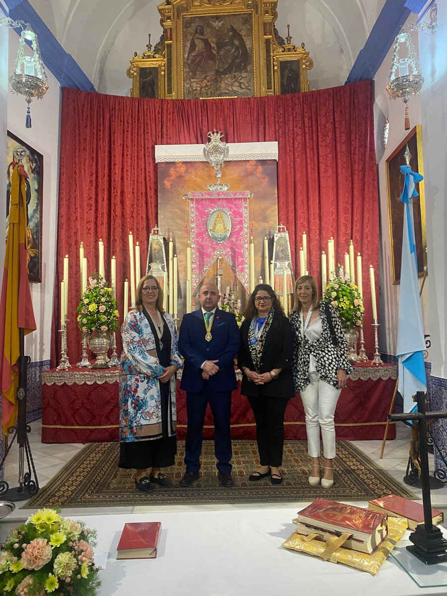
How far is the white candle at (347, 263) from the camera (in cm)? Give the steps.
Edge pixels: (346, 252), (347, 276)
Real span: about 29.1 cm
Span in the image = sqrt((347 - 346)^2 + (276 - 252)^2) = 24 px
Focal length: about 440 px
Distance from the camera = focal length * real span / span in the image = 440 * 29.1 / 24 = 533.5 cm
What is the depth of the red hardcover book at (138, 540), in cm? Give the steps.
Edge pixels: (119, 541), (158, 541)
Real span: about 12.2 cm
Span in the image = 158 - 119 = 39 px
Distance from the camera = focal length * real span / span in the image = 440 * 12.2 / 39 = 137.6 cm
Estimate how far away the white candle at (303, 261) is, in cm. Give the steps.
Edge pixels: (301, 247), (303, 275)
Real span: about 35.8 cm
Span in the image = sqrt((303 - 301)^2 + (275 - 247)^2) = 28 px
Distance from the camera = focal length * real span / span in the image = 440 * 35.8 / 28 = 562.6 cm
